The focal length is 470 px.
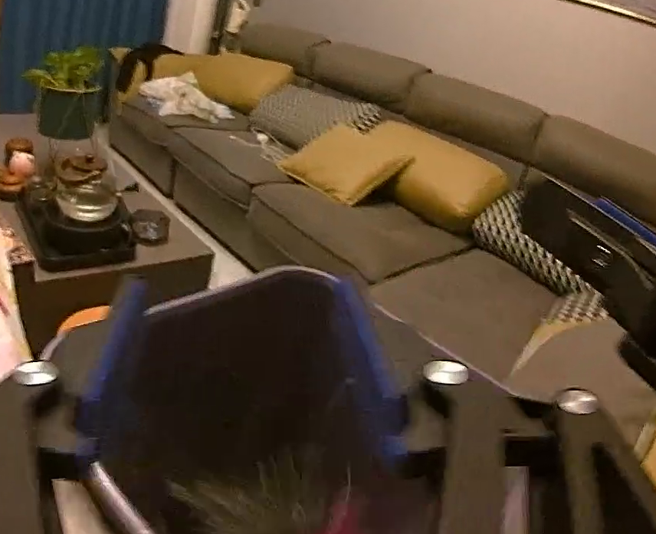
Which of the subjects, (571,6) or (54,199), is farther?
(571,6)

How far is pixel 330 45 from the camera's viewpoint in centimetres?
232.5

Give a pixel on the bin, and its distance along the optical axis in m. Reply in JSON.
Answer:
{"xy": [248, 342], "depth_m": 0.327}

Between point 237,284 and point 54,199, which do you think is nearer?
point 237,284

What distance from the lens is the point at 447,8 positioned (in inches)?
76.67

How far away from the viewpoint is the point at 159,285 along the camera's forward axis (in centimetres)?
101.0

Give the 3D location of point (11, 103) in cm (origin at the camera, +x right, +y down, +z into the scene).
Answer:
(-205.2, -100.4, 240.1)

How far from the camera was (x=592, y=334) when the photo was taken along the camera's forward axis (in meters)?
0.721

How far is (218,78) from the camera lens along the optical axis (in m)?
2.423

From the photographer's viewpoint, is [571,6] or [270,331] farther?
[571,6]

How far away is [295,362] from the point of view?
1.201ft

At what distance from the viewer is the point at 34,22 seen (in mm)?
2235

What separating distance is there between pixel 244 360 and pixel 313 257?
1119mm

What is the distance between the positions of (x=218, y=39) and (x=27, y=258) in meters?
2.835

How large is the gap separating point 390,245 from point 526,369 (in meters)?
0.747

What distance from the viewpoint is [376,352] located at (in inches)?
3.66

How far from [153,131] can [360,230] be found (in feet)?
3.978

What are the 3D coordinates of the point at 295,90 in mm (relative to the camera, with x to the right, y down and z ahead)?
(-152, -890, 2246)
